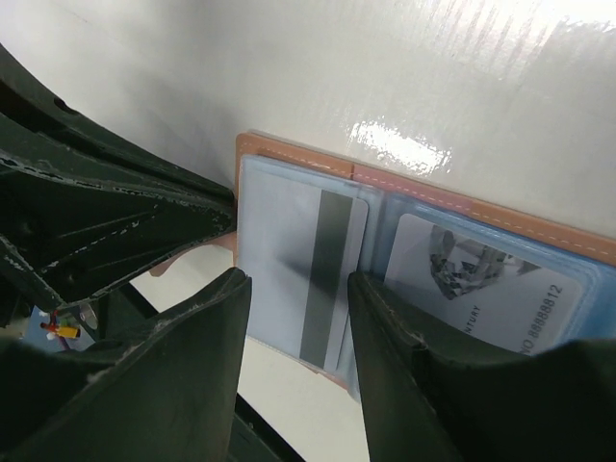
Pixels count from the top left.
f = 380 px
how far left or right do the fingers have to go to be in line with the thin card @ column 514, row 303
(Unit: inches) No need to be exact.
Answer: 3 in right
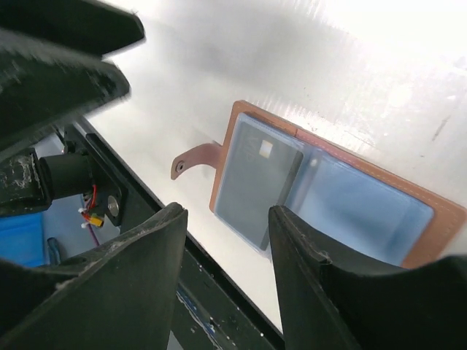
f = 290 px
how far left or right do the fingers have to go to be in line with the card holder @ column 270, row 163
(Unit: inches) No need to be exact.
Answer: 1 in right
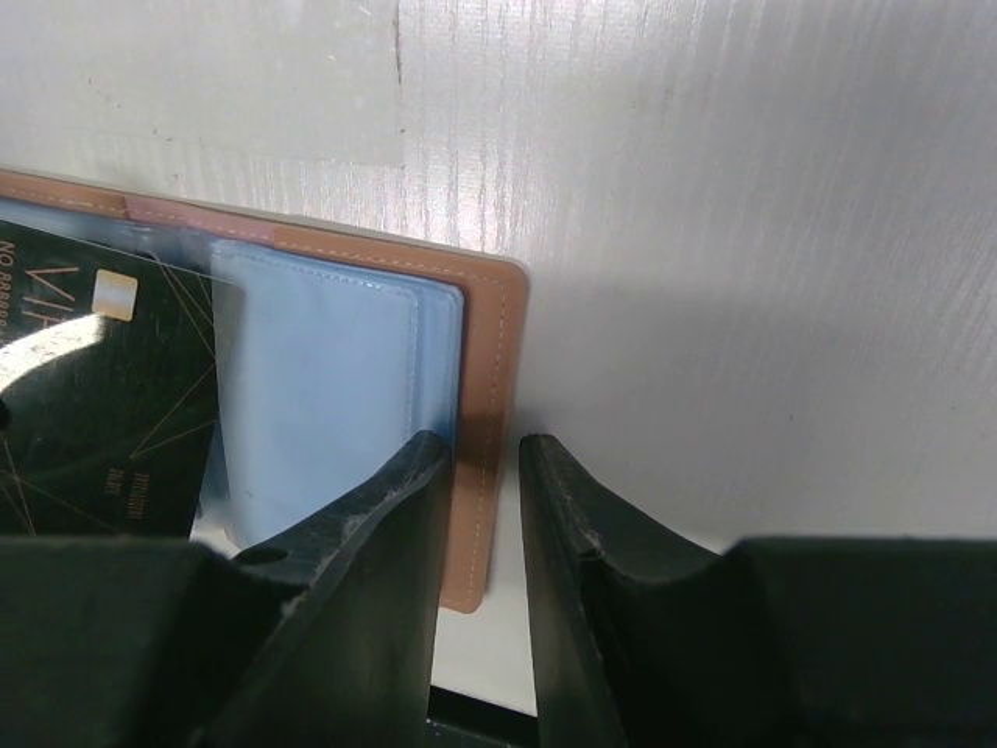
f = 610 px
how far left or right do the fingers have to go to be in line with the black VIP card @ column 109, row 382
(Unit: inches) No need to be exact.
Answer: 4 in left
